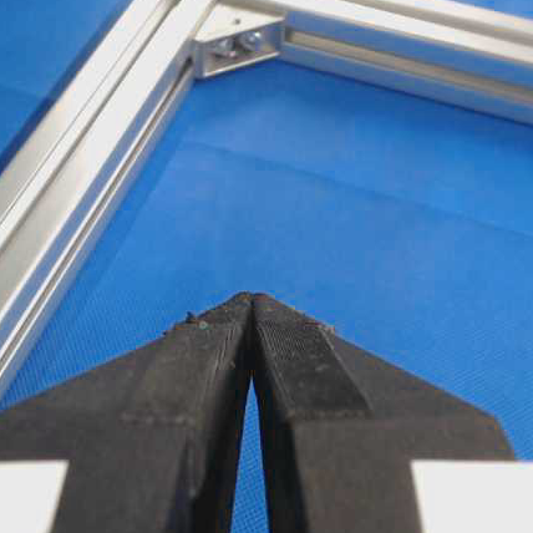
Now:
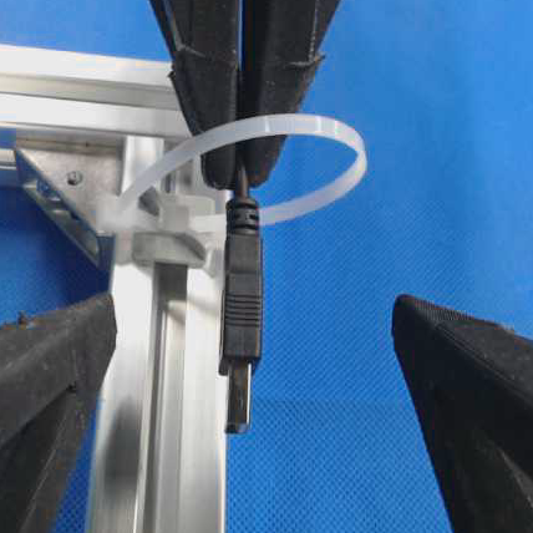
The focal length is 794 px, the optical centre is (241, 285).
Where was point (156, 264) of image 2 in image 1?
out of view
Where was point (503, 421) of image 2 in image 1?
on the gripper
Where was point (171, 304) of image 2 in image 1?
out of view
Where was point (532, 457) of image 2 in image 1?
on the gripper
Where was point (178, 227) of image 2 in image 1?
out of view
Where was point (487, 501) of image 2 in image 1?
on the gripper
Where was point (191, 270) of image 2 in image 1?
out of view
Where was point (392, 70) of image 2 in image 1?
out of view
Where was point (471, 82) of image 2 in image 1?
out of view
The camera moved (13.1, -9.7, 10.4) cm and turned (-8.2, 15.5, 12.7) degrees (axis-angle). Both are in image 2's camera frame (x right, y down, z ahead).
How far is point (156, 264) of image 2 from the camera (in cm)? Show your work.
Match in image 1: out of view, so can't triangulate
Depth by eye ≈ 20.2 cm
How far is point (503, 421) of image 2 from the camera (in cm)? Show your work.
Match in image 1: it moves with the camera, so can't triangulate
Depth by eye ≈ 10.1 cm
